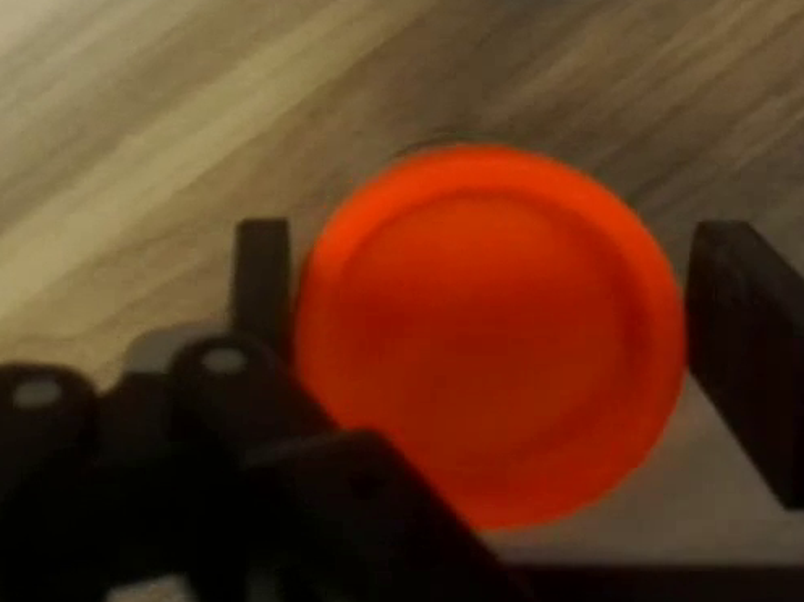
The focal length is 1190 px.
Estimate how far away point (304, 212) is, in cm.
20.8
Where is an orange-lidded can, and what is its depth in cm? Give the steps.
Location: (490, 345)
Edges: (341, 203), (654, 446)
Apparent size = √((654 − 341)² + (446 − 203)²) = 396 px
True size ≈ 5.2 cm
Distance = focal length × true size / apparent size = 1190 × 5.2 / 396 = 15.6 cm
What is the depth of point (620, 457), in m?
0.155
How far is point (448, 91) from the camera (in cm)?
20.2
